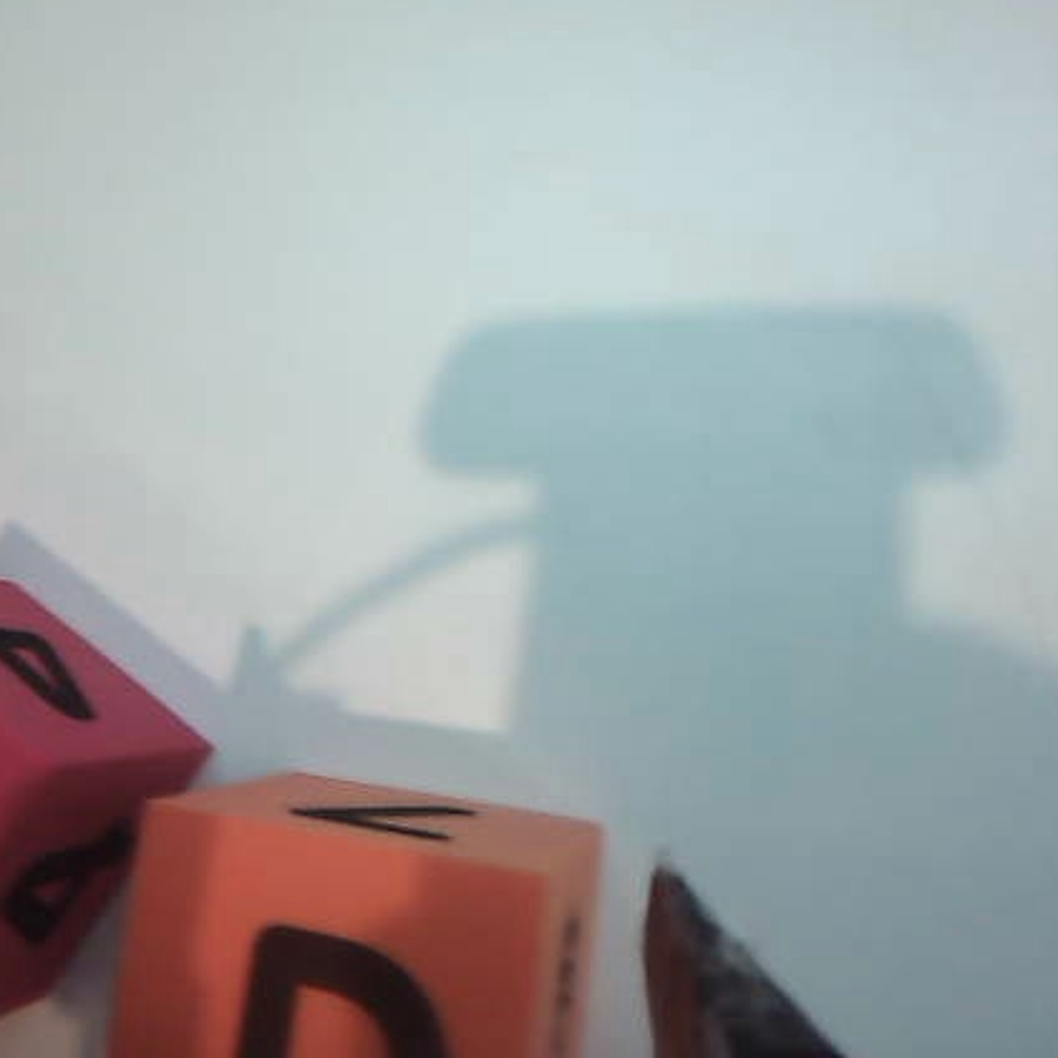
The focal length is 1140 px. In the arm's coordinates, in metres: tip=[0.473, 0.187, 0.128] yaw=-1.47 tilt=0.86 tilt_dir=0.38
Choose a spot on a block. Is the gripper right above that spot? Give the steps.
Block: pixel (316, 918)
Where the gripper would land: (386, 860)
Gap right in the picture ≈ -0.009 m
Gap up in the picture ≈ -0.006 m
Picture right, in the arm's axes = (cos(yaw), sin(yaw)) = (cos(-1.47), sin(-1.47)) = (0.101, -0.995)
Picture up, in the arm's axes = (-sin(yaw), cos(yaw)) = (0.995, 0.101)
Move = gap right × picture right + gap up × picture up = -0.009 × (0.101, -0.995) + (-0.006) × (0.995, 0.101) = (-0.007, 0.008) m
Target = tip + move = (0.473, 0.187) + (-0.007, 0.008) = (0.466, 0.195) m
Distance to move = √((-0.007)² + 0.008²) = 0.011 m
Lined up (within 0.02 m)? 0.011 < 0.02, so yes
